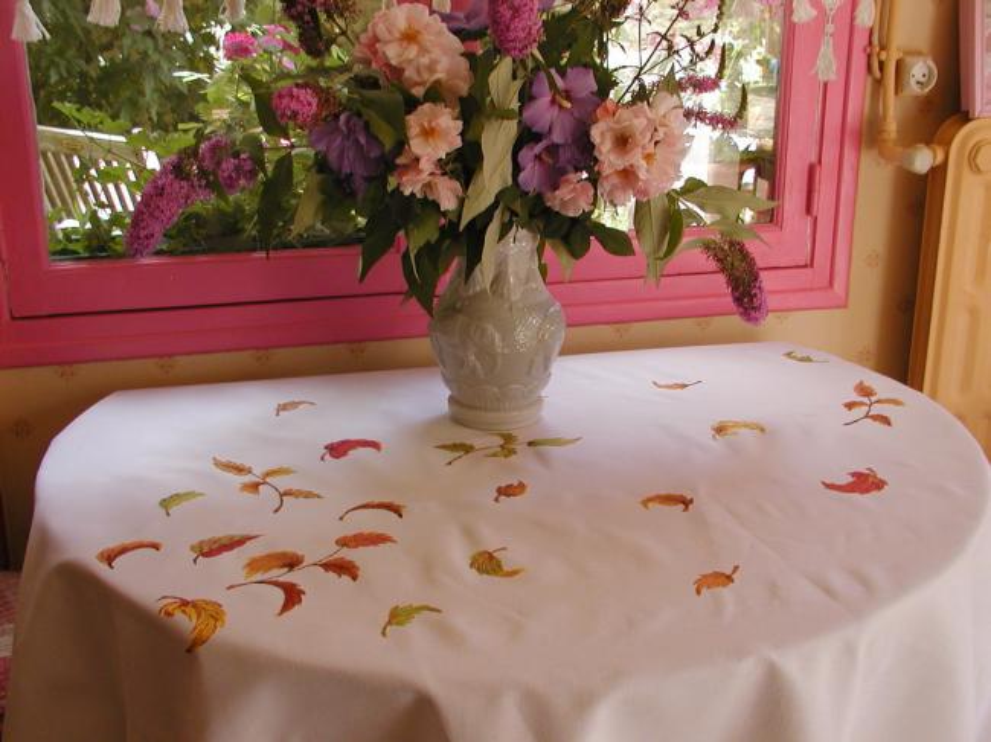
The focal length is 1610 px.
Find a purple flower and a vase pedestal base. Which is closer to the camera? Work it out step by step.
Purple flower: pixel (349, 150), depth ≈ 175.0 cm
Vase pedestal base: pixel (494, 416), depth ≈ 200.5 cm
Comparison: 175.0 < 200.5
Answer: purple flower
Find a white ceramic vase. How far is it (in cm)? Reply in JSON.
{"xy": [497, 339], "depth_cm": 193.8}
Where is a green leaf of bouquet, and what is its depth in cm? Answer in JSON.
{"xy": [383, 115], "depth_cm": 172.6}
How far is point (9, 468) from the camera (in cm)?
227.7
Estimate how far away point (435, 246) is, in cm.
185.4
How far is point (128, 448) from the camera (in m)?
1.957
